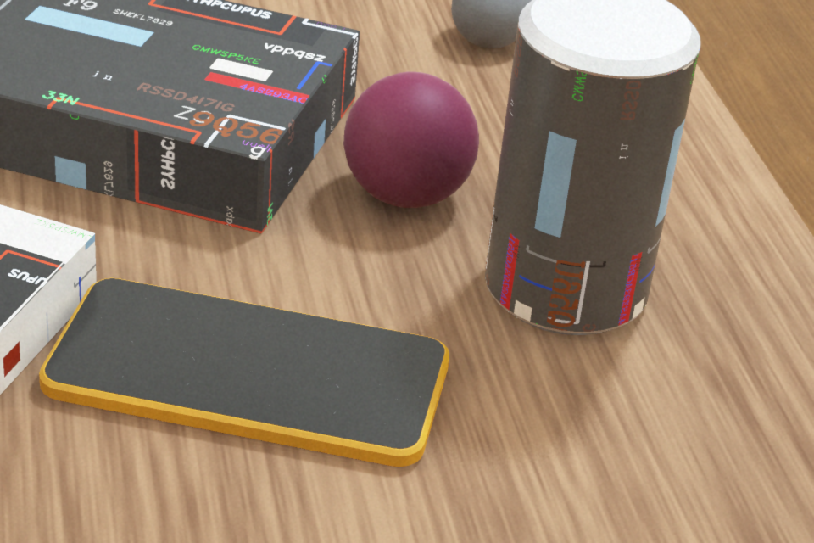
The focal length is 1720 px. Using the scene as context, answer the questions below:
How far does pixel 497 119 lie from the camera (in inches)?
31.22

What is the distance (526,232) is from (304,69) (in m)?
0.151

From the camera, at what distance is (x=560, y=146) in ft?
2.019

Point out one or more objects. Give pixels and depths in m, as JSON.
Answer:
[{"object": "can", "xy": [588, 159], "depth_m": 0.615}]

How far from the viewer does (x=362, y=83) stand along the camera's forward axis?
80.9 cm

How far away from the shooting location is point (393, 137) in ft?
2.267

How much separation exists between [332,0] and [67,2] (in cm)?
15.4

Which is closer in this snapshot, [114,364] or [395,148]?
[114,364]

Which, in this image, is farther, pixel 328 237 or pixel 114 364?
pixel 328 237

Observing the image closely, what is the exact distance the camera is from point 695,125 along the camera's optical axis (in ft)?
2.635

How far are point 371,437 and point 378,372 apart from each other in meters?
0.036

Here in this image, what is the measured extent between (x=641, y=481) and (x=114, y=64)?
29.3 centimetres

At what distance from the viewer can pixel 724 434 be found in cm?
62.7

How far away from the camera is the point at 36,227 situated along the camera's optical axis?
64.8 cm

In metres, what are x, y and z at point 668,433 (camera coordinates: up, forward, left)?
(-0.059, 0.625, -0.095)

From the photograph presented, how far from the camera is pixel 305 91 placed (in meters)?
0.727

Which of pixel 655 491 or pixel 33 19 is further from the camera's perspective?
pixel 33 19

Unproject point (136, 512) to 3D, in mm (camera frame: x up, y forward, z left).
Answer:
(-80, 571, 90)
